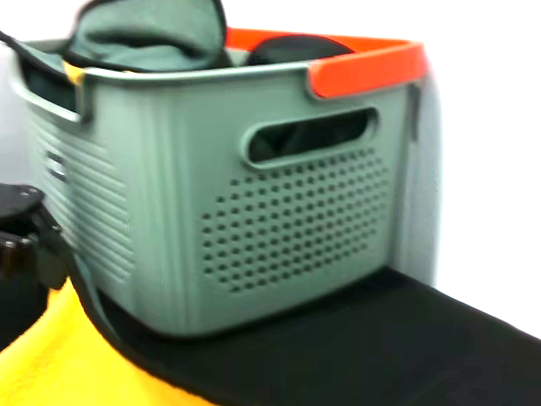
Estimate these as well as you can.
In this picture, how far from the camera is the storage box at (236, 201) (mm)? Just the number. 403
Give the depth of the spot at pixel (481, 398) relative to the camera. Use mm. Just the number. 372
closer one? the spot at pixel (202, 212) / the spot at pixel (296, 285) spot at pixel (202, 212)
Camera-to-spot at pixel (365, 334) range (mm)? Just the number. 439
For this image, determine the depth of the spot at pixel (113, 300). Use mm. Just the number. 474
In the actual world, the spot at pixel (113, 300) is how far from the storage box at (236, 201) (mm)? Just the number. 145
